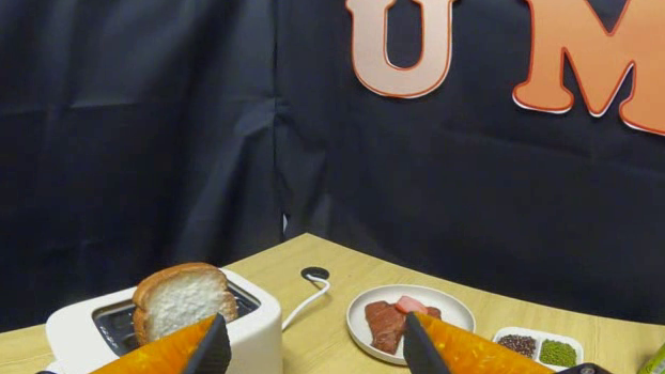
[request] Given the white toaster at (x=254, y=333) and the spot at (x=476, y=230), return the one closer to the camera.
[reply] the white toaster at (x=254, y=333)
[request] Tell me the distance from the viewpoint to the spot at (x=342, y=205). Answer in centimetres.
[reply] 105.3 cm
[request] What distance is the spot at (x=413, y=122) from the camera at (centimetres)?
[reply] 82.0 cm
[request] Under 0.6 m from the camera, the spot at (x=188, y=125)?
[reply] nope
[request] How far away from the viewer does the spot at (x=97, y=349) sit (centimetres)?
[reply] 18.3 cm
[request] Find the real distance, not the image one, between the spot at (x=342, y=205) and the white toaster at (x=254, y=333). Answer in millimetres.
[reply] 805 mm
